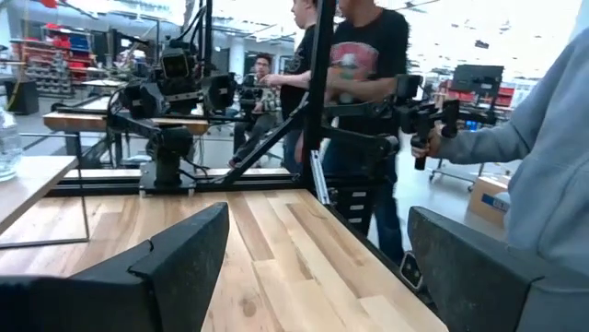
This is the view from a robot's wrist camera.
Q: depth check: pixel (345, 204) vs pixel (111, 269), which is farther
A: Pixel (345, 204) lies farther out.
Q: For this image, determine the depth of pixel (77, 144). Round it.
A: Estimated at 159 cm.
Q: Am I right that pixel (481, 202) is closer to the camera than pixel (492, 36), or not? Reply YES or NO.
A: YES
